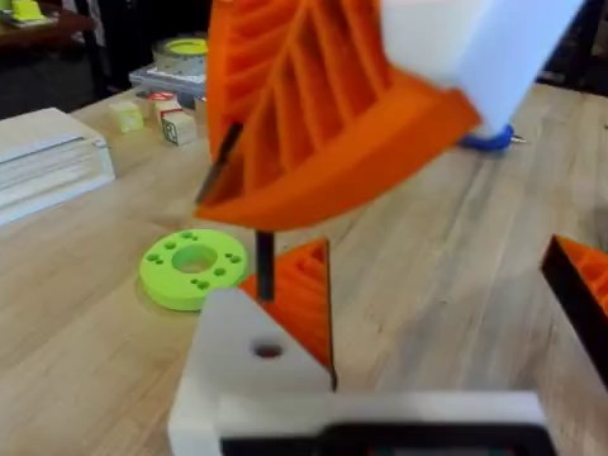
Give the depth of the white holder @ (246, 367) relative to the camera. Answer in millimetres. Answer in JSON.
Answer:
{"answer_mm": 97}
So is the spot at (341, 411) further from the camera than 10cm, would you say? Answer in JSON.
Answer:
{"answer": false}
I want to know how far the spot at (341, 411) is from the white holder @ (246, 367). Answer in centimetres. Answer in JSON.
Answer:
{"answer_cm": 2.3}
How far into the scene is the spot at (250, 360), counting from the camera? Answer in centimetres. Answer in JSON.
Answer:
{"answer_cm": 9.9}
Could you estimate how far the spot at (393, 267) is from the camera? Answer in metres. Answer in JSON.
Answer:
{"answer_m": 0.425}
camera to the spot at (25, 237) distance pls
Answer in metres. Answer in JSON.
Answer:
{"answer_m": 0.447}
